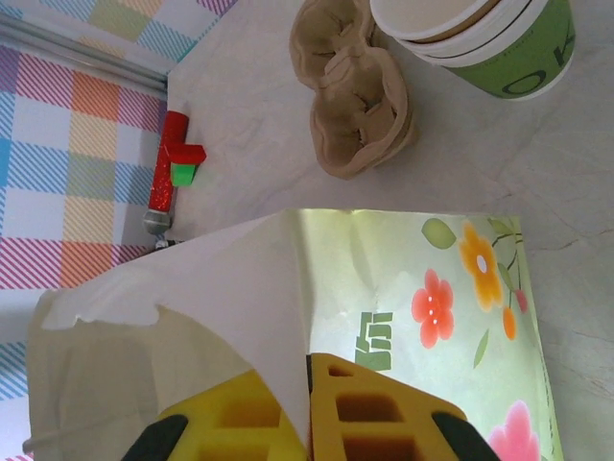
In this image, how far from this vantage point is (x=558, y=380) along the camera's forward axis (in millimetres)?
257

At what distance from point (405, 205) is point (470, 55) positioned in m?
0.16

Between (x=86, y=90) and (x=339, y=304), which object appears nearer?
(x=339, y=304)

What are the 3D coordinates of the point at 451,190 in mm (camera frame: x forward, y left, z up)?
(325, -128, 36)

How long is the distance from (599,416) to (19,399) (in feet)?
2.48

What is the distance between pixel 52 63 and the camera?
728mm

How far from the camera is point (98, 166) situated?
75.5 cm

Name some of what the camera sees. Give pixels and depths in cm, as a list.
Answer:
- bench (240, 115): 58.2 cm
- white paper bag (413, 288): 14.9 cm

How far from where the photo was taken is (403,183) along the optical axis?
36.1cm

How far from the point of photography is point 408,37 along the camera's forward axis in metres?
0.20

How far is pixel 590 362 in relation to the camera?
0.24m

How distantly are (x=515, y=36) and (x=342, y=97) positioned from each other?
0.616 feet

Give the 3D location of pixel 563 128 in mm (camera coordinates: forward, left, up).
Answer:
(268, -187, 74)

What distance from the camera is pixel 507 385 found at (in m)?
0.19

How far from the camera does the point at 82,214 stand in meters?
0.72

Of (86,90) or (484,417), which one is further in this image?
(86,90)

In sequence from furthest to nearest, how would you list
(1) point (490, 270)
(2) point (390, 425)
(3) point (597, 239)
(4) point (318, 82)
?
(4) point (318, 82)
(3) point (597, 239)
(1) point (490, 270)
(2) point (390, 425)

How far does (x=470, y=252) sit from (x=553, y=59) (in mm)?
154
